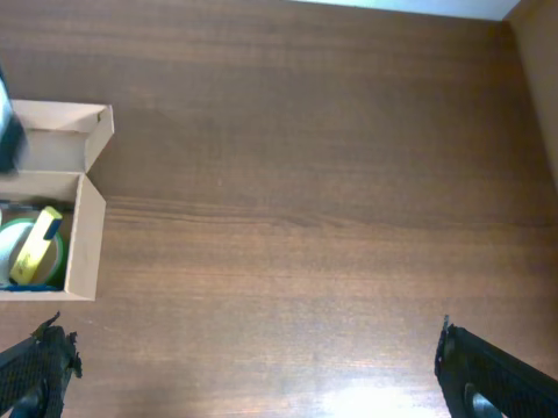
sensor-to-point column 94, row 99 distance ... 55 cm
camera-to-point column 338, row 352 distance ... 50 cm
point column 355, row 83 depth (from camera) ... 64 cm
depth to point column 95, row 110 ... 46 cm
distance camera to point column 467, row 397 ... 9 cm
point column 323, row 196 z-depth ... 57 cm
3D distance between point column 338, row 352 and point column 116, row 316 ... 29 cm
